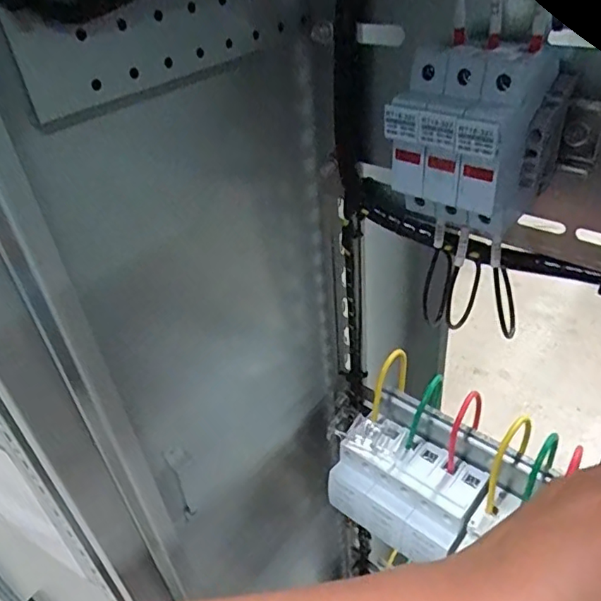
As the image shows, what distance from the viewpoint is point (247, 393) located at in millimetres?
430

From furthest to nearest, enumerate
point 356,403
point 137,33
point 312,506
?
point 312,506, point 356,403, point 137,33

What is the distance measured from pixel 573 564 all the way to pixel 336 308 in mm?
278

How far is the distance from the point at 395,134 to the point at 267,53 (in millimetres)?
115

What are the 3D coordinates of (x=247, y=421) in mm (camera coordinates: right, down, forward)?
(-43, 99, 440)

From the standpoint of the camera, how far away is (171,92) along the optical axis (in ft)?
0.902

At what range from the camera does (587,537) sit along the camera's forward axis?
199 mm

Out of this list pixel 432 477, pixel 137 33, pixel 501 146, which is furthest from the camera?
pixel 432 477

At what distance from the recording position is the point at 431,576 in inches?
8.87

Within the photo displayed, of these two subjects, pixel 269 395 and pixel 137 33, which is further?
pixel 269 395

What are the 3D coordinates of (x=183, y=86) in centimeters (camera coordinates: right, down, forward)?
(-6.1, -11.1, 27.9)

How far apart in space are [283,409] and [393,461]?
104 mm

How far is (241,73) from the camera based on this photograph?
1.009 ft

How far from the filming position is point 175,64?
0.878ft

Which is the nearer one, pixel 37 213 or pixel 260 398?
pixel 37 213

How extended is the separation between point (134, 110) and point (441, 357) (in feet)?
1.426

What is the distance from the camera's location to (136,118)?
267mm

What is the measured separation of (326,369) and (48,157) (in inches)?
12.68

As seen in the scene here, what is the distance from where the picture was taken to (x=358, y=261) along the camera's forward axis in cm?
40.3

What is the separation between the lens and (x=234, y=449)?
0.436m

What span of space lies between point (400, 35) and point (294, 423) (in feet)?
1.073

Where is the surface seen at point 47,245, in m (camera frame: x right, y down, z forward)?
(-0.124, -0.027, 0.263)

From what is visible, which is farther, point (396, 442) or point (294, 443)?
point (294, 443)
